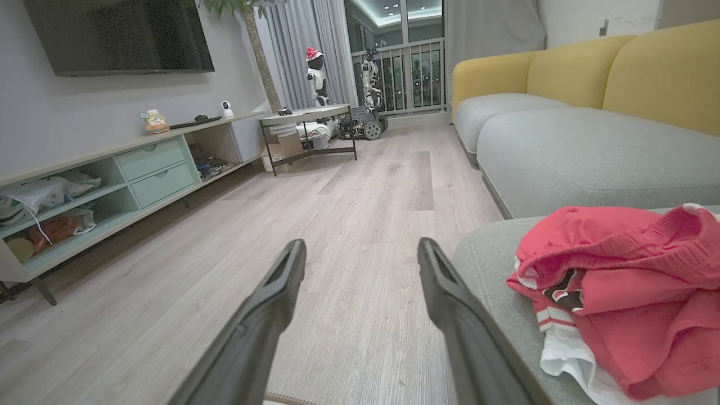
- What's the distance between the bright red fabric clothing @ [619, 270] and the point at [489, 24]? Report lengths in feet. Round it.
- Close to 12 feet.
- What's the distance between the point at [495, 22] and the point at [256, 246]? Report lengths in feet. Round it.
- Close to 11 feet.
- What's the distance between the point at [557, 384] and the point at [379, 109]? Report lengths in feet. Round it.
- Close to 12 feet.
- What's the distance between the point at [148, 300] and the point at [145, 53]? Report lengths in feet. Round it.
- Close to 5 feet.
